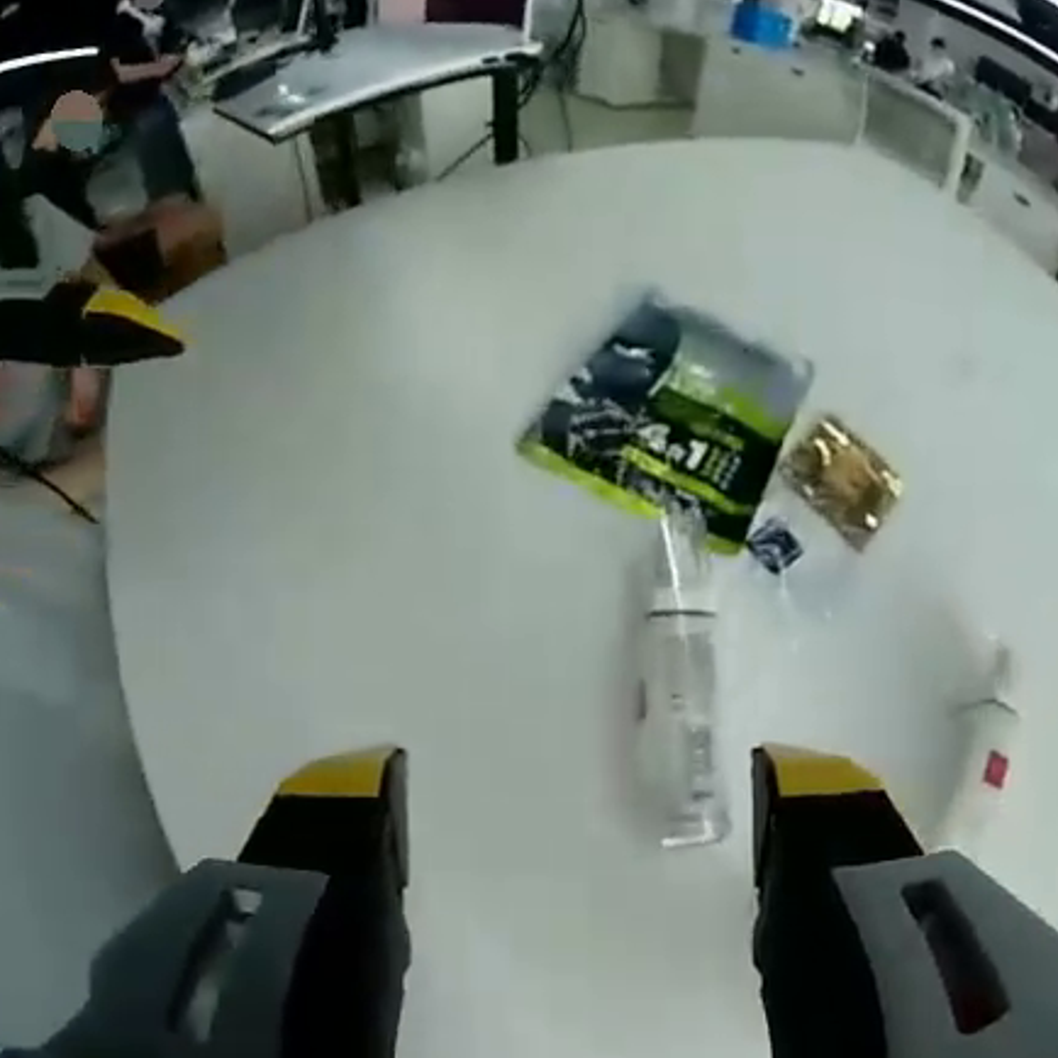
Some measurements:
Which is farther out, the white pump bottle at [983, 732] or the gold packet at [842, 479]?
The gold packet.
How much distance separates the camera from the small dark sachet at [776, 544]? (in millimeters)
It's 228 millimeters away.
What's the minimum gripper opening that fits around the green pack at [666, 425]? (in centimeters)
It measures about 11.7 centimeters.
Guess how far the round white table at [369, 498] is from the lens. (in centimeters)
That's 23.0 centimeters.
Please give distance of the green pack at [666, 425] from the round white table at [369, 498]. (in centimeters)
About 15.1 centimeters.
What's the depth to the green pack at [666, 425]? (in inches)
The camera is 10.1 inches from the green pack at [666, 425].
